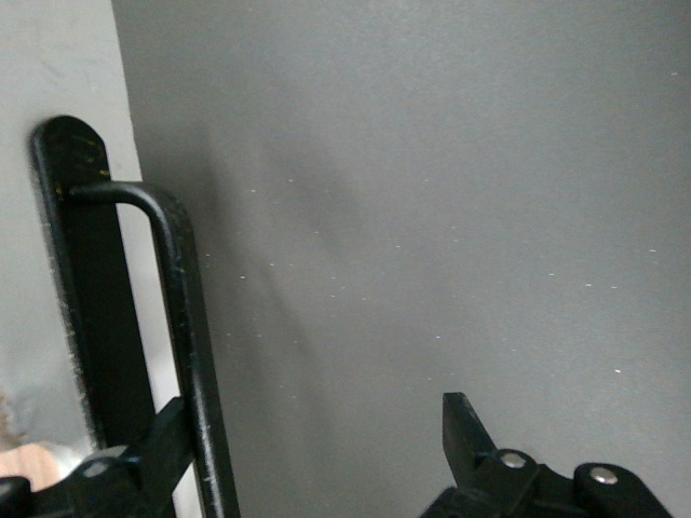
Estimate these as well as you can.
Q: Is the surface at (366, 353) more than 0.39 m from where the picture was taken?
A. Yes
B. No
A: B.
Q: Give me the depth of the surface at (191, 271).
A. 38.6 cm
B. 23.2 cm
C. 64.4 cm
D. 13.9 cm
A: D.
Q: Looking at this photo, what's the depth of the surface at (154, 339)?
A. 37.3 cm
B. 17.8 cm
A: B.
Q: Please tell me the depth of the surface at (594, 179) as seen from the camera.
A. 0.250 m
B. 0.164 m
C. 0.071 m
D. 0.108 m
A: A.
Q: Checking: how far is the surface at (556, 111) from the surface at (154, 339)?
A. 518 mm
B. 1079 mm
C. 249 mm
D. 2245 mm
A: C.
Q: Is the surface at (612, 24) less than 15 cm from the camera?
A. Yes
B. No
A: B.
